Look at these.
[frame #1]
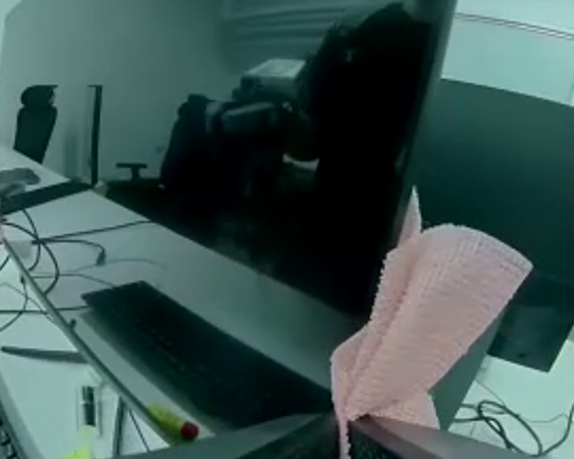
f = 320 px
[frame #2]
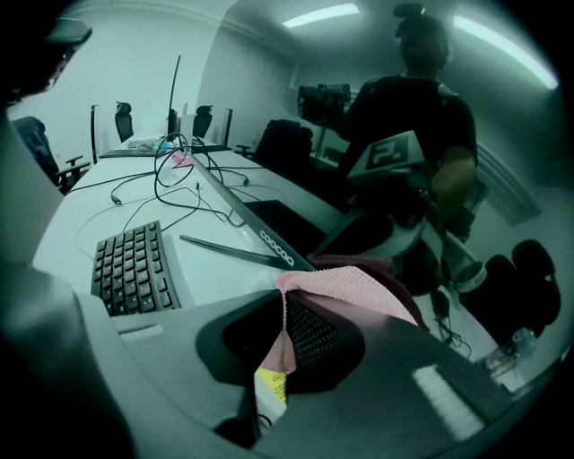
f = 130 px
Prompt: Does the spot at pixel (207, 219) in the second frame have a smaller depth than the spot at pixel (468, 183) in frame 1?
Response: Yes.

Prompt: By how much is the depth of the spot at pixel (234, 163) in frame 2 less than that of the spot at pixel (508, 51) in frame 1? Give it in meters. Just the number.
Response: 1.18

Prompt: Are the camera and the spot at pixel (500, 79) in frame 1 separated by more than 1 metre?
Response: Yes.

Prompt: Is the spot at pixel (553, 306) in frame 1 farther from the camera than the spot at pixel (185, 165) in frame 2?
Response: No.

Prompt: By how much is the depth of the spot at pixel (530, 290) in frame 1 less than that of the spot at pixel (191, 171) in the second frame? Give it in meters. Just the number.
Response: 0.13

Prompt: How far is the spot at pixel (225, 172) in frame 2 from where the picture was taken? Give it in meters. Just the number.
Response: 0.54

